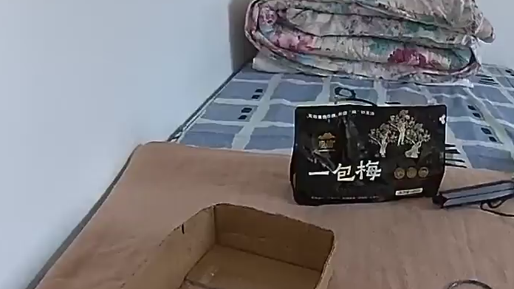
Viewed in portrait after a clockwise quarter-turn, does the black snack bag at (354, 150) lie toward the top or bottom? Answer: Bottom
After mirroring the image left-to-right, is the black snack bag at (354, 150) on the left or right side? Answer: Left
